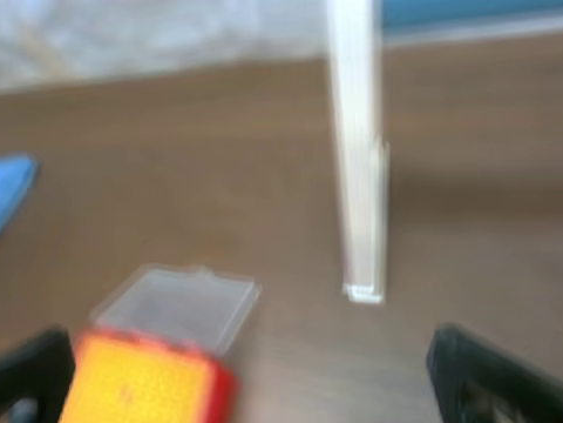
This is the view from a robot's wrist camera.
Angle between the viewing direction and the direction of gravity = 36 deg
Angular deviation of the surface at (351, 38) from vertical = 14 deg
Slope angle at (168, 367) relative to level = 2 deg
